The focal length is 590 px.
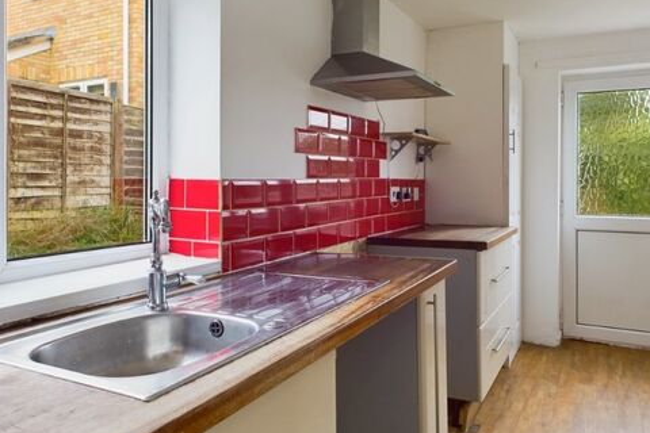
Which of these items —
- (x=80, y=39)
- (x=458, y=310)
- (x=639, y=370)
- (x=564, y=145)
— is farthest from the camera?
(x=564, y=145)

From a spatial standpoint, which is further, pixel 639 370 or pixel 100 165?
pixel 639 370

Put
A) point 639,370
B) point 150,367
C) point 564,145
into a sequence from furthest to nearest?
point 564,145
point 639,370
point 150,367

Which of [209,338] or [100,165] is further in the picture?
[100,165]

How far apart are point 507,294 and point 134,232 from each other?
94.3 inches

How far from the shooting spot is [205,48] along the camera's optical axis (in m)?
2.05

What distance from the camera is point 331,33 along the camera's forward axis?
9.00ft

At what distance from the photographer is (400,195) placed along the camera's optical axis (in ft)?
11.9

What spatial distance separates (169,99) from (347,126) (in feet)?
3.49

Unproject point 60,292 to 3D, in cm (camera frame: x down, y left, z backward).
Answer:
(19, 66, -146)

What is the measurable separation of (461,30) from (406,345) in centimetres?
274

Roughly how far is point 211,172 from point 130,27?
21.9 inches

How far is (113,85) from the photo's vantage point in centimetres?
195

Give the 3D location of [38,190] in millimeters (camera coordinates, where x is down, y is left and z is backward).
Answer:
(-70, 810, -1677)

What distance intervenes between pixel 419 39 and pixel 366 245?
1.66 meters

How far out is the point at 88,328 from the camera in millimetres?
1325

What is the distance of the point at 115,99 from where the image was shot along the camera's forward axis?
1.95 metres

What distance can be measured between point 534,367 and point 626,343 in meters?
1.03

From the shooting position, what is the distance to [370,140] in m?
3.20

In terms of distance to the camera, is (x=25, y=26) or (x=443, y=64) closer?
(x=25, y=26)

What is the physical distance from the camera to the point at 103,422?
30.9 inches

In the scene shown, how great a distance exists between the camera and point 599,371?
12.7 ft

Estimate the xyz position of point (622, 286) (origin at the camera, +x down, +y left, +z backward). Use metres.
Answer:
(0.55, -2.29, -4.47)
